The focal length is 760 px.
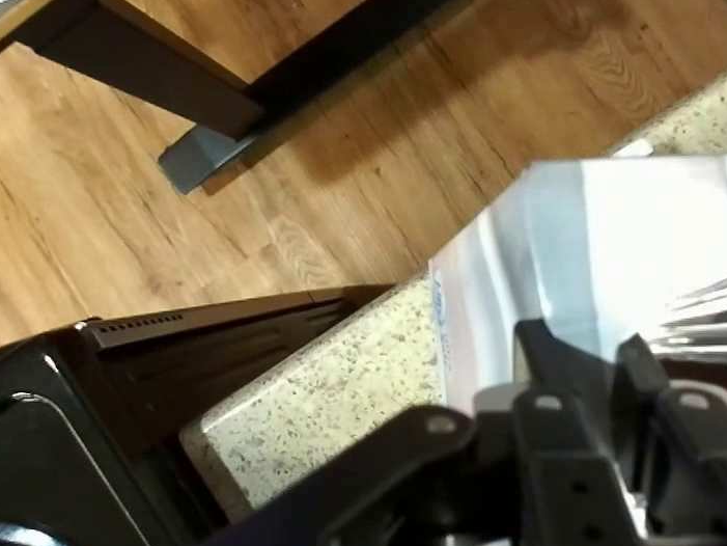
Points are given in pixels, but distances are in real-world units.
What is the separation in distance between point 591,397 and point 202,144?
1.25m

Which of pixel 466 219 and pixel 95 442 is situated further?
pixel 466 219

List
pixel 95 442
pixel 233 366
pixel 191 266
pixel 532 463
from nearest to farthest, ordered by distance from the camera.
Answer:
pixel 532 463 → pixel 95 442 → pixel 233 366 → pixel 191 266

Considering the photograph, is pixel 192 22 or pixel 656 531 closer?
pixel 656 531

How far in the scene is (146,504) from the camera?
1.584ft

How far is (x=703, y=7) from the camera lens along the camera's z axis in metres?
1.29

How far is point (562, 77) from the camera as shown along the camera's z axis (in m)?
1.33

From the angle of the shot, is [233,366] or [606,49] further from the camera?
[606,49]

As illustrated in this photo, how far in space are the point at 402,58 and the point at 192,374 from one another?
34.93 inches

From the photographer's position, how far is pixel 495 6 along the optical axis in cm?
133.2

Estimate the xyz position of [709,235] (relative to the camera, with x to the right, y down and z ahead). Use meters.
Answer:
(0.078, -0.009, 0.164)

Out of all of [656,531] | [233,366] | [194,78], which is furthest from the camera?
[194,78]

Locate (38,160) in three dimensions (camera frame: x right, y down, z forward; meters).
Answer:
(-0.590, -0.205, 1.482)

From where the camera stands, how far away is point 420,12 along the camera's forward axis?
50.11 inches

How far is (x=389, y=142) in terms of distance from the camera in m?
1.38

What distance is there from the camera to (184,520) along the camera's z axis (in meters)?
0.50

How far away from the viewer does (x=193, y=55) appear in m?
1.00

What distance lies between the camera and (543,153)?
1.35 meters

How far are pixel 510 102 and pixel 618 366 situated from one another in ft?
4.12

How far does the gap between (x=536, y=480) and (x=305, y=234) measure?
1327mm

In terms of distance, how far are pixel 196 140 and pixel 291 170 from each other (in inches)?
6.76

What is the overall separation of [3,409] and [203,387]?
16.7 cm

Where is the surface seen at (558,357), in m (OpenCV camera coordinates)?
(0.039, 0.017, 0.147)
